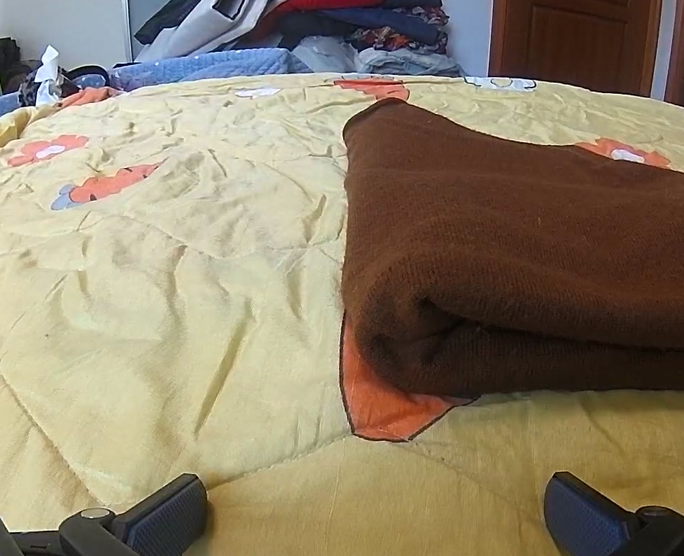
### For this image, determine the depth of the yellow quilt at [103, 281]. Report lengths in cm.
24.2 centimeters

### Camera distance of the surface at [111, 303]? Report lengths in cm.
22.6 centimeters

### Estimate the true distance between the yellow quilt at [103, 281] and the surface at [87, 208]. Report lengths in cm.
11.6 centimeters

### Tell me which of the surface at [402, 47] and the surface at [332, 150] is more distant from the lens.
the surface at [402, 47]

### Find the real distance, not the image one, between the surface at [402, 47] and the surface at [332, 150]. Report lengths in cm.
178.8 centimeters

### Do you think the surface at [329, 158] or the surface at [110, 354] is closer to the camera?
the surface at [110, 354]

### Is the surface at [7, 284] at a shallower depth than the surface at [87, 208]? (Y/N)
Y

